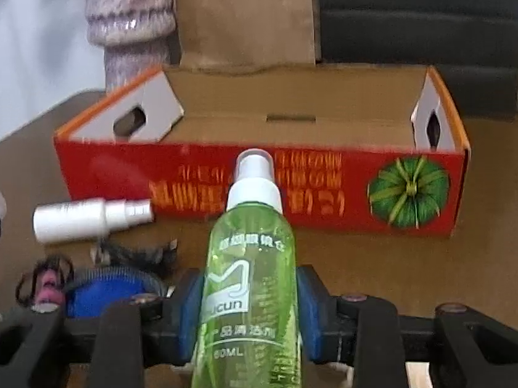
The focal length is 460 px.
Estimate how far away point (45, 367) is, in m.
0.07
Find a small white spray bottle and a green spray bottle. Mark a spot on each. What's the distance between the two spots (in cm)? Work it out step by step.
Small white spray bottle: at (91, 216), depth ≈ 34.4 cm
Green spray bottle: at (251, 279), depth ≈ 12.1 cm
Gap in the image plane ≈ 12.6 cm
Depth gap = 34.4 - 12.1 = 22.3 cm
Total distance = √(gap in the image plane² + depth gap²) = √(12.6² + 22.3²) = 25.6 cm
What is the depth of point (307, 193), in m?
0.33
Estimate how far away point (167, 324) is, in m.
0.09
